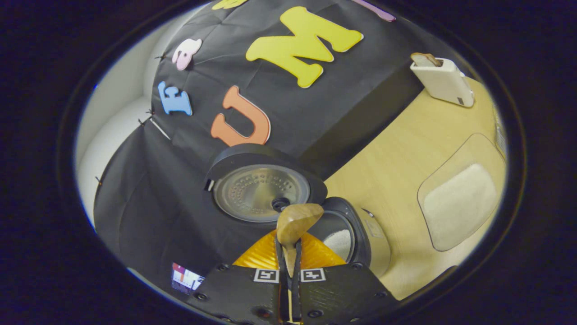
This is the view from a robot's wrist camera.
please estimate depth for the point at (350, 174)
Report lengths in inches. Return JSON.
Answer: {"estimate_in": 22}
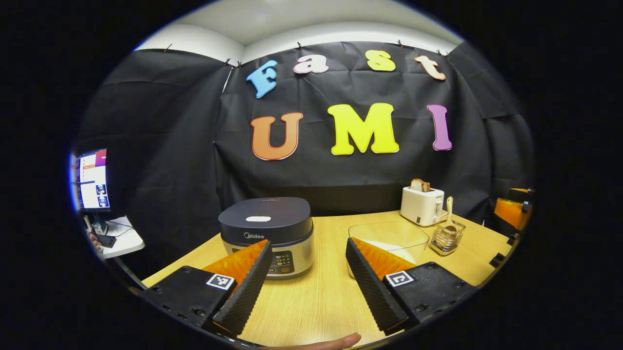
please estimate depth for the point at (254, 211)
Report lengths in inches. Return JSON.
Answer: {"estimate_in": 13}
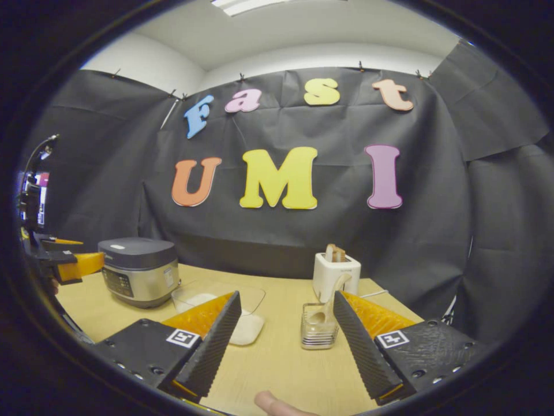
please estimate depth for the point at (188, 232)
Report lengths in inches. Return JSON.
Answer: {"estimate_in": 37}
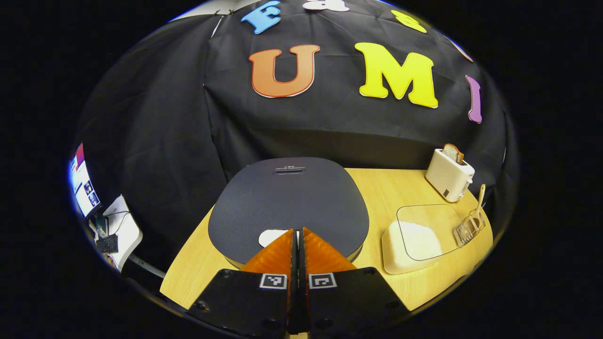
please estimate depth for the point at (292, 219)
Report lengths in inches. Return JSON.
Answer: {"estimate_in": 7}
